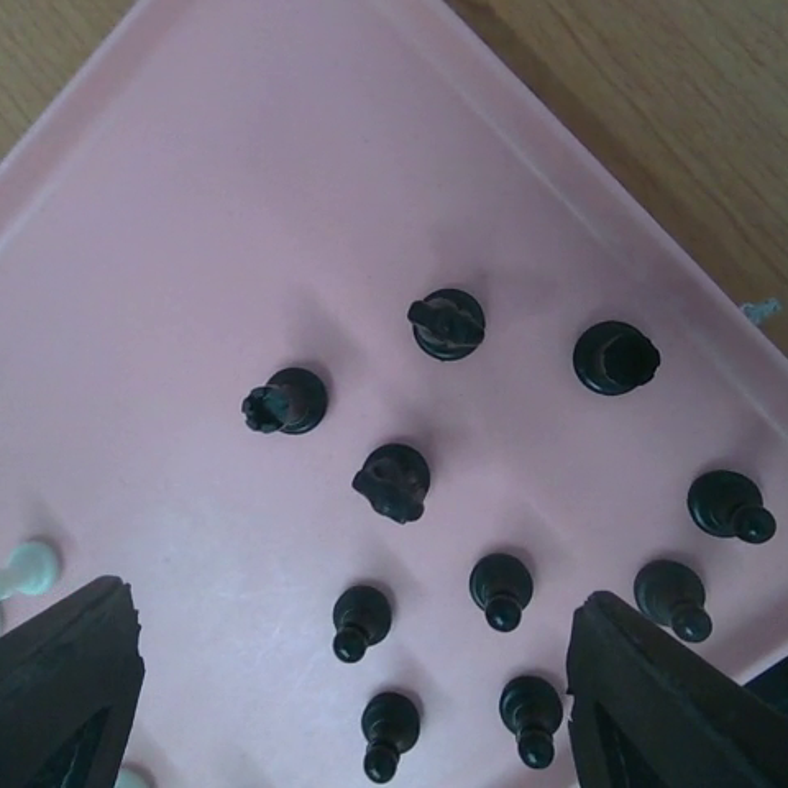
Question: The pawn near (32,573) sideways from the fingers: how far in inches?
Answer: left 3.8 in

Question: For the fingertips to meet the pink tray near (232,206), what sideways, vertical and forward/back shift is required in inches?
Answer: left 1.4 in, up 1.7 in and forward 4.2 in

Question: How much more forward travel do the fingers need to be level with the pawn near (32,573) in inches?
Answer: approximately 2.9 in

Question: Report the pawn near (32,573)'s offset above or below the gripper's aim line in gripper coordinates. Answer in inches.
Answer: down 2.2 in

